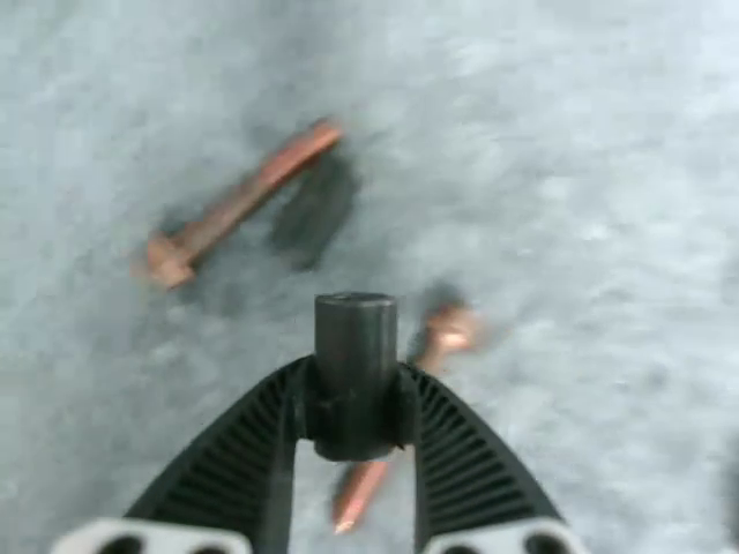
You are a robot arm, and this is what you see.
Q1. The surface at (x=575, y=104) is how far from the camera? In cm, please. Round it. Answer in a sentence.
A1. The distance between the lens and the surface at (x=575, y=104) is 20 cm.

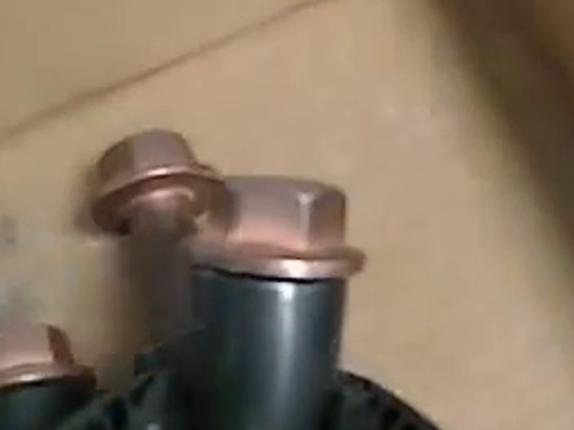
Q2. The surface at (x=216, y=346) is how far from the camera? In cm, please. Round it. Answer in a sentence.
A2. The distance between the lens and the surface at (x=216, y=346) is 12 cm.

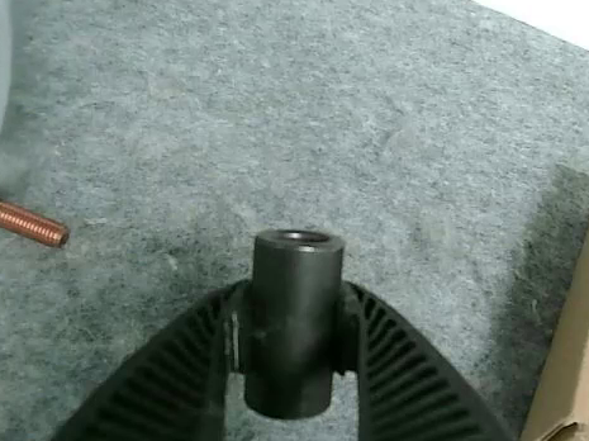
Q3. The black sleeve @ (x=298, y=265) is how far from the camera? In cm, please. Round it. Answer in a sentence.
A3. The distance between the lens and the black sleeve @ (x=298, y=265) is 12 cm.

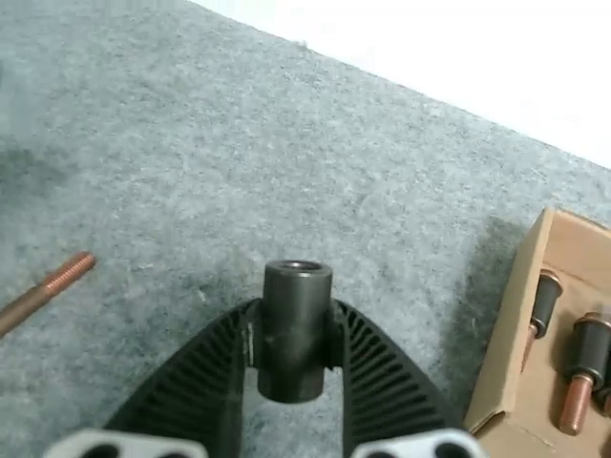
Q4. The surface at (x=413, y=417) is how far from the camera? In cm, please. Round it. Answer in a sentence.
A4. The distance between the lens and the surface at (x=413, y=417) is 8 cm.

